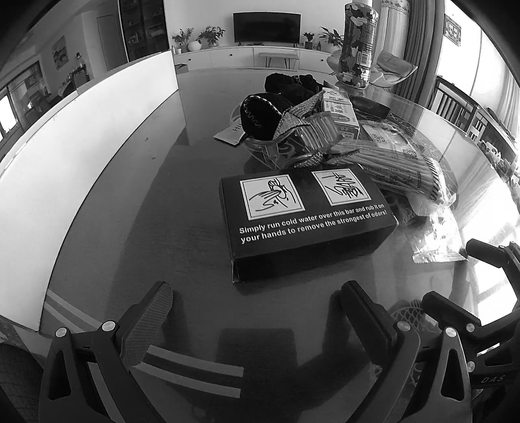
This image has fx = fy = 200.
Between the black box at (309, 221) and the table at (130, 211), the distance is 14.4 centimeters.
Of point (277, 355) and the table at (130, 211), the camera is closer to point (277, 355).
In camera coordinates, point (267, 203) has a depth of 11.3 centimeters.
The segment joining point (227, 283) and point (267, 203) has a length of 5.3 centimeters.
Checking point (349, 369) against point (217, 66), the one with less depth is point (349, 369).
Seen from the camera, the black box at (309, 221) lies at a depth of 10.6 centimeters.
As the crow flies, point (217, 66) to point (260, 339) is 309.0 centimeters.
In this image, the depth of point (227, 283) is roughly 11.7 centimeters.
